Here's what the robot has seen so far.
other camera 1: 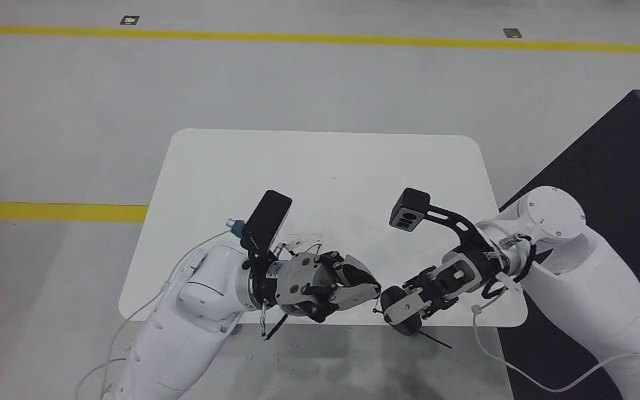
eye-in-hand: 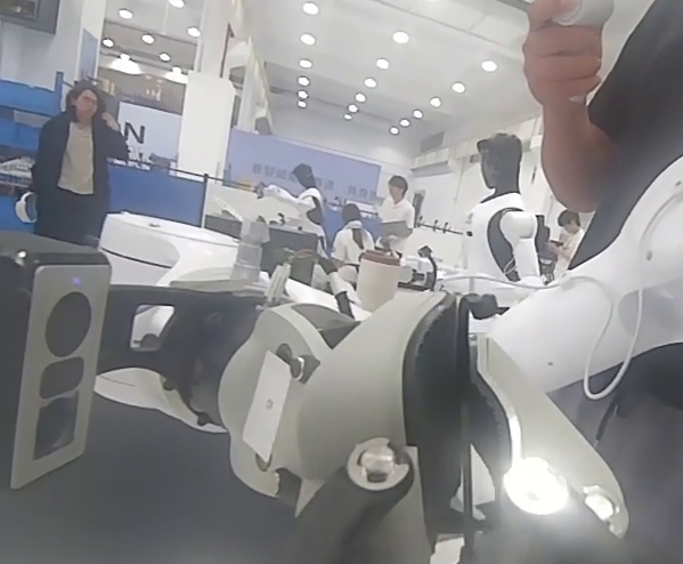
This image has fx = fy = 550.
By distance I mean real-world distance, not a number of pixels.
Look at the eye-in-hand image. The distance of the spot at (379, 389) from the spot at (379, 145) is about 7.630 meters.
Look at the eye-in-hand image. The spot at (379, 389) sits 0.113 meters from the camera.
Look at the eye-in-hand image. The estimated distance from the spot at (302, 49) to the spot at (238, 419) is 8.321 meters.
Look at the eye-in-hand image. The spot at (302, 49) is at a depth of 7.919 meters.
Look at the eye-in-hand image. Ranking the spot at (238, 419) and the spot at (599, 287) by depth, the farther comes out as the spot at (599, 287).
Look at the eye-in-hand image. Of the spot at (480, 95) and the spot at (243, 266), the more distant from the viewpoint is the spot at (480, 95).
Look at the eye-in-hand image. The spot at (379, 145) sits 7.508 meters from the camera.
